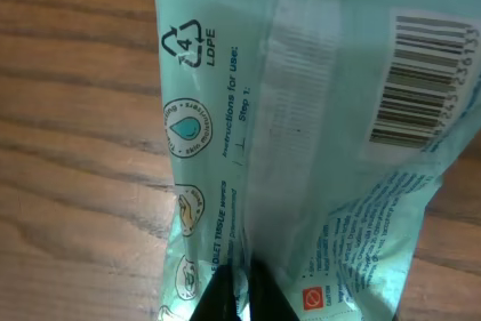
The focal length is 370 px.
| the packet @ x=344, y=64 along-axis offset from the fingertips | 16mm |
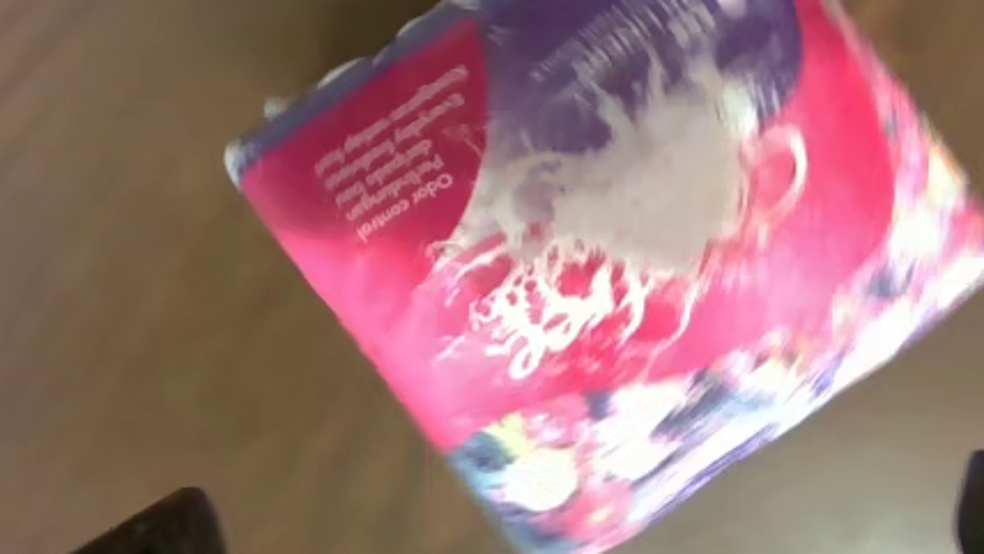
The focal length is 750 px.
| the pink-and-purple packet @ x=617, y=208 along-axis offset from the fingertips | 49mm |
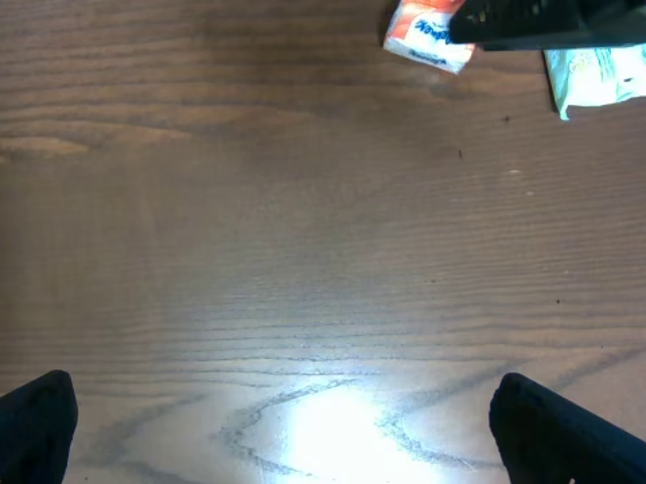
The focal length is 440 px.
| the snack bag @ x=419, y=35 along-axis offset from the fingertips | 226mm |
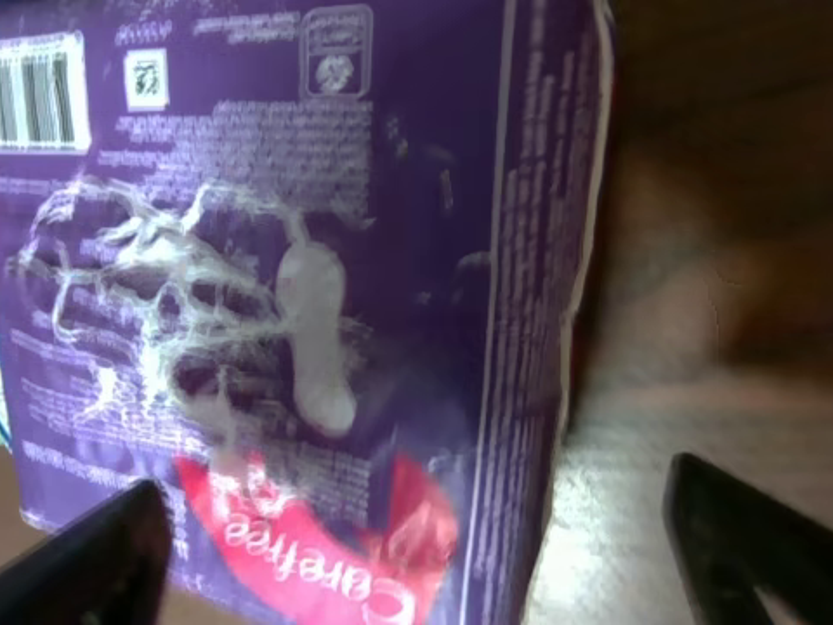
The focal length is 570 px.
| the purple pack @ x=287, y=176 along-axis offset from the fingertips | 9mm |
